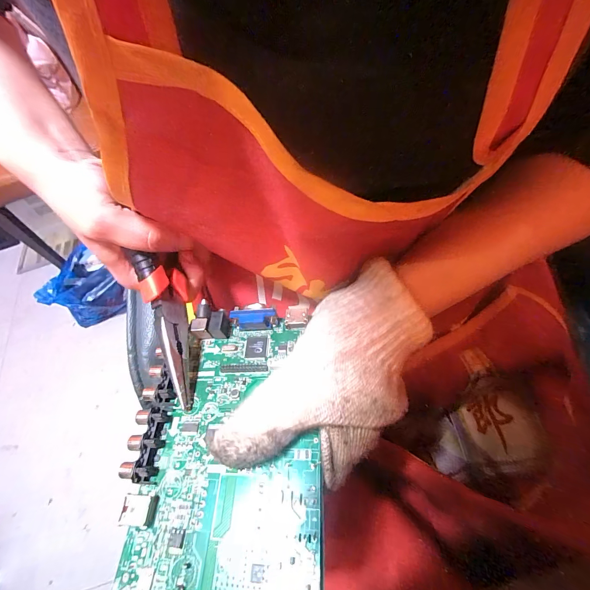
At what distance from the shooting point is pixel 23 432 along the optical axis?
0.93 meters

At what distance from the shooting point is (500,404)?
25.3 centimetres

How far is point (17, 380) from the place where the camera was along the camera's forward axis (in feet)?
3.30

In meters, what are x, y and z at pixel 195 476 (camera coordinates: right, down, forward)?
(-0.053, 0.096, 0.163)

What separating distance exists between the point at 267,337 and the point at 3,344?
1.35 meters

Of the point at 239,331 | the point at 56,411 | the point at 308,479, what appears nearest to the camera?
the point at 308,479

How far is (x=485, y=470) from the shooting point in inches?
9.32

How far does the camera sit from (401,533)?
0.655ft

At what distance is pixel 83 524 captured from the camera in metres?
0.76

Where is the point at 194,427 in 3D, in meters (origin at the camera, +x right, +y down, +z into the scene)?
(-0.058, 0.077, 0.178)

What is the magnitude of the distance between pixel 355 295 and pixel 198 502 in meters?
0.13

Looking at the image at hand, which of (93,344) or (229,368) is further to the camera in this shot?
(93,344)

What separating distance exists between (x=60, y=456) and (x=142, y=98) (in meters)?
1.10

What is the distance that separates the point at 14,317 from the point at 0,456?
1.584 ft

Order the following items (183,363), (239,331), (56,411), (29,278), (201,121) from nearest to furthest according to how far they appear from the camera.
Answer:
(201,121)
(183,363)
(239,331)
(56,411)
(29,278)

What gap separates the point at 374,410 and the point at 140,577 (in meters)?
0.13

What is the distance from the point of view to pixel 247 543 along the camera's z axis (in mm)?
141

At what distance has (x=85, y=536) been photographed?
748 millimetres

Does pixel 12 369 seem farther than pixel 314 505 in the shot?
Yes

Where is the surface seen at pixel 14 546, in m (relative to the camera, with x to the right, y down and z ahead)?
(-0.698, 0.627, 0.749)

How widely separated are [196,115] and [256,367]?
0.13 metres

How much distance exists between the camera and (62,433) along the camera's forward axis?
0.91 meters

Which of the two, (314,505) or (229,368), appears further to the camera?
(229,368)
